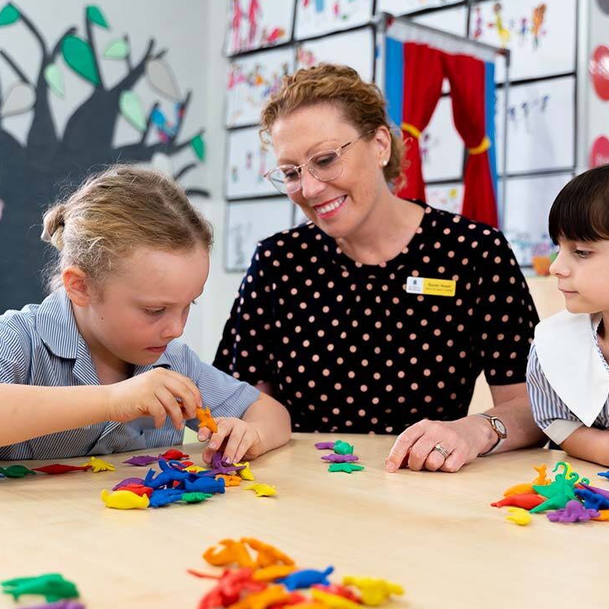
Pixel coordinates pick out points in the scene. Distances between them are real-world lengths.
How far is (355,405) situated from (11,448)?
2.69 feet

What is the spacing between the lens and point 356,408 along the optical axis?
80.6 inches

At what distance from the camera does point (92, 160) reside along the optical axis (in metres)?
4.68

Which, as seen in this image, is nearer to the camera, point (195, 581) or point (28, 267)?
point (195, 581)

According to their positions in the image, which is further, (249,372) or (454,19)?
(454,19)

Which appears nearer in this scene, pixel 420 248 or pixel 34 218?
pixel 420 248

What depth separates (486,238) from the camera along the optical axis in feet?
6.65

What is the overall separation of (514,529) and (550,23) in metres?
3.13

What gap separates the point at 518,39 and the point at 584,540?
3207 mm

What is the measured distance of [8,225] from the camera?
4380 millimetres

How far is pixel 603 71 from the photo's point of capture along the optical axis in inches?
144

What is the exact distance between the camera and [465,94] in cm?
359

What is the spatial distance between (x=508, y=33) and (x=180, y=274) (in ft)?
9.27

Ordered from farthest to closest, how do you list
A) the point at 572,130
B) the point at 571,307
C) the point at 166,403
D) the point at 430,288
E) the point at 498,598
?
the point at 572,130 → the point at 430,288 → the point at 571,307 → the point at 166,403 → the point at 498,598

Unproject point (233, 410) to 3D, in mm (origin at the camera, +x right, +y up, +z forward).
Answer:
(-140, -208, 1742)

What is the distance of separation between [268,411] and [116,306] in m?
0.39

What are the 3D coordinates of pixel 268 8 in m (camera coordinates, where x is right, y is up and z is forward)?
(-0.20, 1.64, 4.92)

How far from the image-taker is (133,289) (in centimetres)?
148

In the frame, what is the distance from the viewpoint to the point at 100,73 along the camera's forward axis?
472 centimetres

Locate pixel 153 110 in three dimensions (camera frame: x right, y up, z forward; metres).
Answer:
(-0.84, 1.08, 4.92)

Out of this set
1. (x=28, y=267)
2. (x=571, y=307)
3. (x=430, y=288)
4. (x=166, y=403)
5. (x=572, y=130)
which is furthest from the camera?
(x=28, y=267)

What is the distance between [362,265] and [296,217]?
8.86ft

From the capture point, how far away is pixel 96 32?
4.69m
